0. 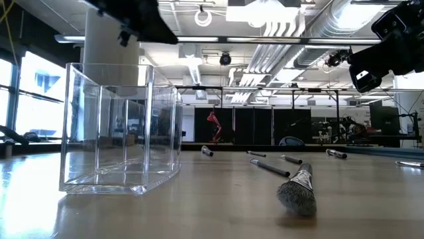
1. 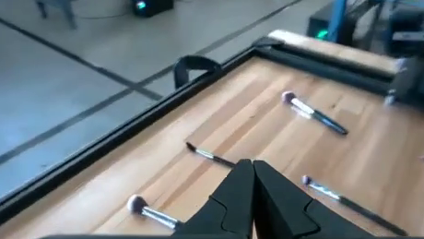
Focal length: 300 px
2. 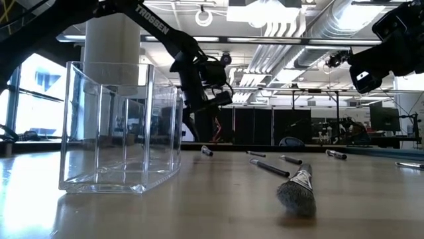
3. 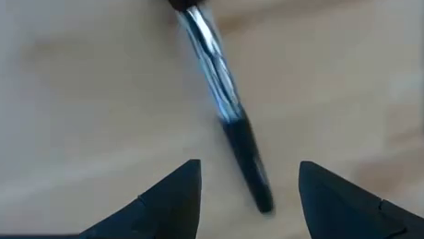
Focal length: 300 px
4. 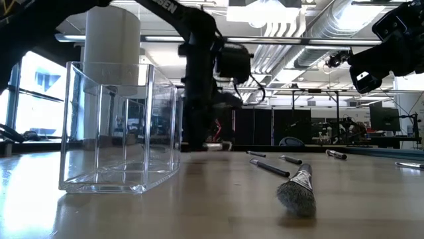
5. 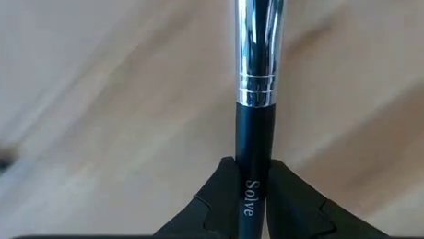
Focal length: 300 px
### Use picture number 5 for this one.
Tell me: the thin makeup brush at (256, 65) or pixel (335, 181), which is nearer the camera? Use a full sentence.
Of the thin makeup brush at (256, 65) and pixel (335, 181), the one in front from the camera's view is the thin makeup brush at (256, 65).

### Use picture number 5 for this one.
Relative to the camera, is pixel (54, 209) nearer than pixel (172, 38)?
no

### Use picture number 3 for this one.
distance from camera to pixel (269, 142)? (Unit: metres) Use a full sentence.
Relative to the camera, pixel (269, 142) sits at a depth of 0.14 m.

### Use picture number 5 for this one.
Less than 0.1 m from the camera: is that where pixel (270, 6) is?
yes

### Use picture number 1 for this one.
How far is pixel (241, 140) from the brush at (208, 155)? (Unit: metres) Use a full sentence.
A string stretched from pixel (241, 140) to the brush at (208, 155) would measure 0.07 m.

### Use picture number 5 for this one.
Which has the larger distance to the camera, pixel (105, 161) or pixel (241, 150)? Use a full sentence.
Depth comparison of pixel (105, 161) and pixel (241, 150): the farther is pixel (105, 161).

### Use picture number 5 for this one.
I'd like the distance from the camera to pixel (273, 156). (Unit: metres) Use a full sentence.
The distance from the camera to pixel (273, 156) is 0.11 m.

